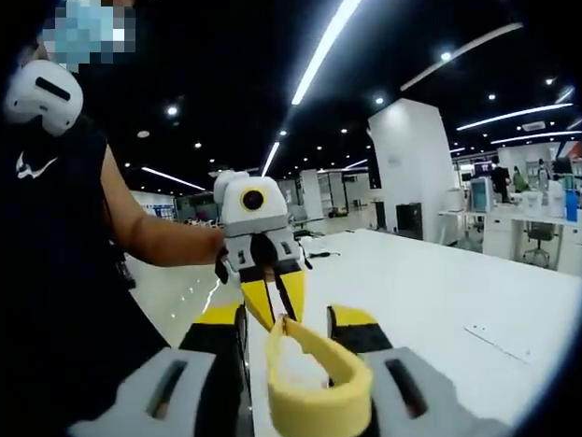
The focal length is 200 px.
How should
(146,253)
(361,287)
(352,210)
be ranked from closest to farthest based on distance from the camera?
(146,253) → (361,287) → (352,210)

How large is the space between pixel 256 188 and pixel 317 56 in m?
1.986

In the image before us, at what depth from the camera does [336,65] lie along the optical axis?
1.903 metres

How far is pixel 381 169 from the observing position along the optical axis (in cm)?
327.8

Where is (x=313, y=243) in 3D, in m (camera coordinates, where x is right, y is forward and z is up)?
(0.194, 1.690, -0.214)

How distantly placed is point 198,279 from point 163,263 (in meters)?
3.656

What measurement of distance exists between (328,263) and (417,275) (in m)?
0.537

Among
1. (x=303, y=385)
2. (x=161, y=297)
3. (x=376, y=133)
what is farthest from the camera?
(x=376, y=133)

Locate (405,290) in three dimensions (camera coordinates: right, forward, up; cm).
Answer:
(45.3, 64.1, -28.2)

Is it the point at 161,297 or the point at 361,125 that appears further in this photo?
the point at 361,125

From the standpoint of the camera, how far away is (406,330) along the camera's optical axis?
0.430 m

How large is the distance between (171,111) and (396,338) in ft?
11.286

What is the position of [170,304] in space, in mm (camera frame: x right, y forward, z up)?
(-1827, 2377, -1315)

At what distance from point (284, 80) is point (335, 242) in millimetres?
2191

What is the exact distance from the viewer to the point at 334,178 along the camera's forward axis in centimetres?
524.2

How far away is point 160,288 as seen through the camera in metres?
3.029

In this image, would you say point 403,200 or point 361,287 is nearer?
point 361,287

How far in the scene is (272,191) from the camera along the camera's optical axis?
219 mm

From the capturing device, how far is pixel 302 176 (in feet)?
17.178

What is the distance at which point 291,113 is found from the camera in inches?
121.82

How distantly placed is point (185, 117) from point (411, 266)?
3.435 m

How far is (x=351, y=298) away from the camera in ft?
2.284

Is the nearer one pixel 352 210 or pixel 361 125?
pixel 361 125
